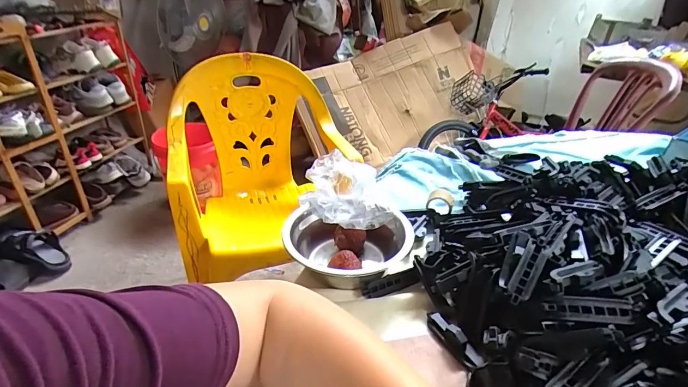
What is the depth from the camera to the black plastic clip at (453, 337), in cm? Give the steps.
Opposite edges: (430, 313), (479, 367)
Physical size across the line of sight: about 6.6 cm
Size in pixels = sqrt((479 - 430)^2 + (367 - 313)^2) = 73 px
Focal length: about 370 px
Depth = focal length * physical size / size in pixels = 370 * 6.6 / 73 = 33.5 cm
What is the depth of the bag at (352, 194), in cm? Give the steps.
Opposite edges: (306, 173), (392, 217)
Physical size across the line of sight: about 11.1 cm
Size in pixels = sqrt((392 - 306)^2 + (217 - 173)^2) = 97 px
Depth = focal length * physical size / size in pixels = 370 * 11.1 / 97 = 42.3 cm
